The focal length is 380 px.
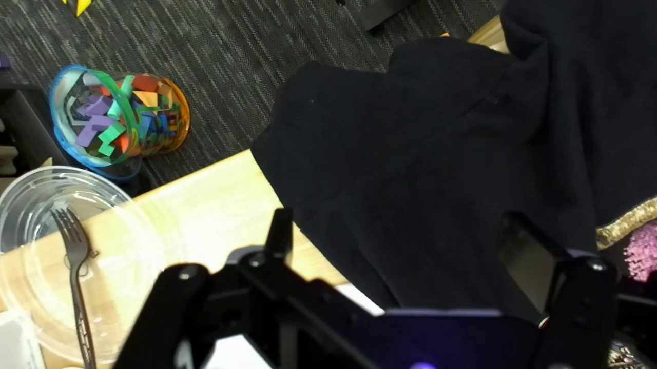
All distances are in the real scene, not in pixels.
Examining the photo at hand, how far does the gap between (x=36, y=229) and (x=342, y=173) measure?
1.010 feet

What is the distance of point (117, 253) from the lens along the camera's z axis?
0.35 meters

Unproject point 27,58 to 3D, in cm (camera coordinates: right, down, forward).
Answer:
(-114.6, -48.1, 143.3)

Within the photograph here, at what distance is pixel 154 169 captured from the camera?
1445 millimetres

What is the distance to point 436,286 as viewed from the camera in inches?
9.85

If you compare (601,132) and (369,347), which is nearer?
(369,347)

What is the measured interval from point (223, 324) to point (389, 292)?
0.594 feet

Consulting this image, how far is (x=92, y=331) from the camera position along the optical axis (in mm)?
362

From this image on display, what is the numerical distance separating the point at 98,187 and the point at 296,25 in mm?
1044

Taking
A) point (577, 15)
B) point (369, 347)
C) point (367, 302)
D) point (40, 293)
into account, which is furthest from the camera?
point (40, 293)

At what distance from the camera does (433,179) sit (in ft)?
0.83

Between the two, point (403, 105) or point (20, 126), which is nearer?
point (403, 105)

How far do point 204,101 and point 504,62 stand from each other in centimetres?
126.7

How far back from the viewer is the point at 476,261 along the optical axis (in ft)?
0.82

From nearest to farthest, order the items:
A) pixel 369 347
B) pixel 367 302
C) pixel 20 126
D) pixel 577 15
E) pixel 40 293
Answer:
1. pixel 369 347
2. pixel 577 15
3. pixel 367 302
4. pixel 40 293
5. pixel 20 126

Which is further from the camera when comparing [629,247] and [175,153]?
[175,153]

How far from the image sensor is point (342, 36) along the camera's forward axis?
119.7cm

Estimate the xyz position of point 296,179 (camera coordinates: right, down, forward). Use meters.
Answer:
(-0.025, -0.004, 0.289)

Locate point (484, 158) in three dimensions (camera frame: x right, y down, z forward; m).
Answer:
(0.102, -0.017, 0.247)

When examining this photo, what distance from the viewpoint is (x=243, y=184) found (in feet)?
1.01

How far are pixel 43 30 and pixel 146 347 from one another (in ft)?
5.79

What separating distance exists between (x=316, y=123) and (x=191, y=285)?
19.9 centimetres

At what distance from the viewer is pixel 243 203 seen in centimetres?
31.2
